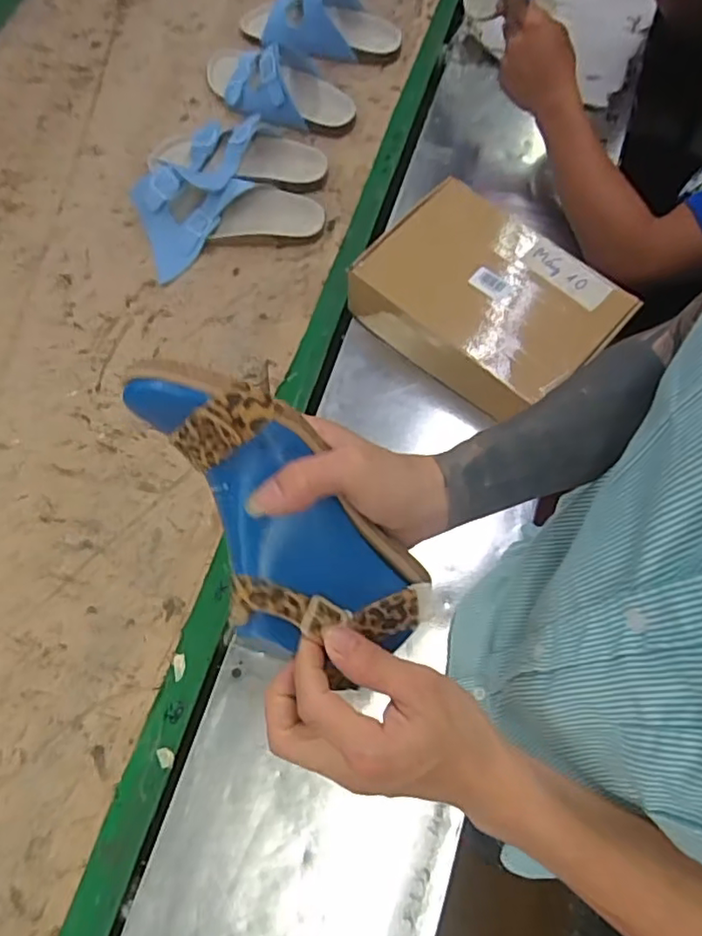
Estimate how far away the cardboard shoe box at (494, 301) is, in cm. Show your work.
Edge pixels: (385, 233), (577, 368)
Actual size: about 29.9 cm
Size in the image = sqrt((577 - 385)^2 + (368 - 233)^2) = 235 px
Focal length: about 600 px
Distance from the camera = focal length * actual size / size in the image = 600 * 29.9 / 235 = 76.3 cm
